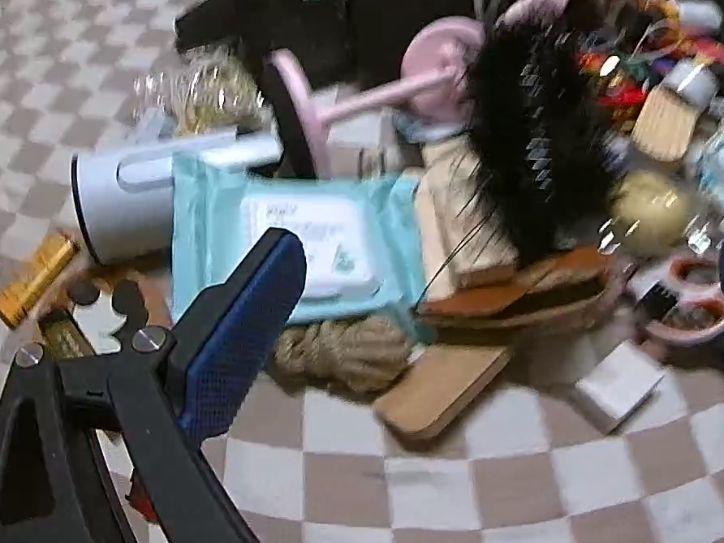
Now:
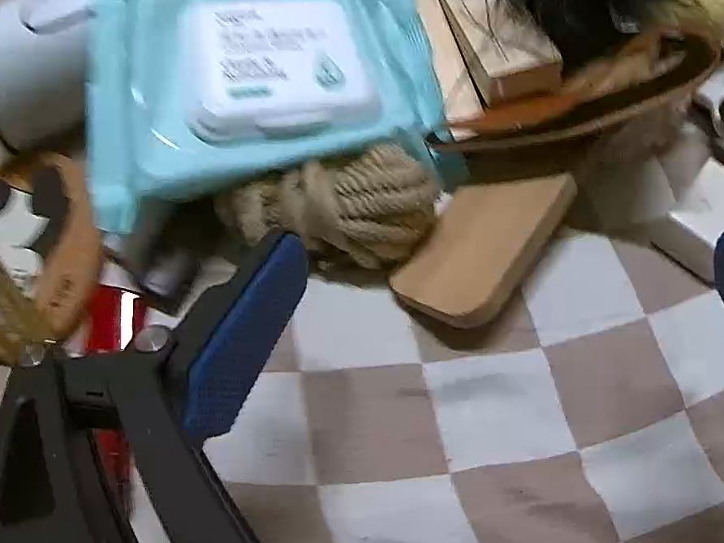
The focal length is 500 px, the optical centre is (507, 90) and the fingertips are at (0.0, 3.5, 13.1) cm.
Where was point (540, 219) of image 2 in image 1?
[477, 377]
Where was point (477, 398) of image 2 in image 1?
[418, 485]
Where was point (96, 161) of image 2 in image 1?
[175, 298]
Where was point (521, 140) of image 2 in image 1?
[472, 323]
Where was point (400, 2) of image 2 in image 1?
[403, 203]
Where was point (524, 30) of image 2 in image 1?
[492, 234]
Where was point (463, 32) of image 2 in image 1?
[447, 231]
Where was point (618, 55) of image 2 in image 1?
[561, 260]
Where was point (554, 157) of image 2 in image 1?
[498, 334]
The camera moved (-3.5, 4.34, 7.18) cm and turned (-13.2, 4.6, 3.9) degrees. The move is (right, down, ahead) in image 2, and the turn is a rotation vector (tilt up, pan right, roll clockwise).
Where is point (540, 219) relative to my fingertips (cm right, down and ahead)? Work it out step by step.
In image 1: (477, 377)
Lens distortion: significant, but it mostly cancels in the depth
Corrected for the turn = (477, 377) rotated by (13.2, -4.6, -3.9) degrees = (455, 243)
Shift in x = 455 - 540 = -85 px
Pixels from centre = 455 - 507 = -52 px
Depth = (focal length × move right - pixels from centre × move ahead) / shift = (500 × (-3.5) - (-52) × 7.18) / (-85) = (-1750 - (-373.36)) / (-85) = -1376.64 / (-85) = 16.2 cm
Right of the camera = (x - centre x) × depth / focal length = (540 - 507) × 16.2 / 500 = 1.1 cm
Down from the camera = (y - centre y) × depth / focal length = (219 - 90) × 16.2 / 500 = 4.2 cm
Offset = (right, down, depth) - fingertips = (1.1, 4.2, 16.2) - (0.0, 3.5, 13.1) = (1.1, 0.7, 3.1) cm
Between the fingers? no
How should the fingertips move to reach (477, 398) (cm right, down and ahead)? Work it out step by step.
In image 1: (418, 485)
Lens distortion: too large to triangulate
Depth by eye ≈ 13.1 cm
Right of the camera ≈ -0.9 cm
Down from the camera ≈ 9.4 cm
Offset = (right, down, depth) - fingertips = (-0.9, 9.4, 13.1) - (0.0, 3.5, 13.1) = (-0.9, 5.9, 0.0) cm
Between the fingers? no
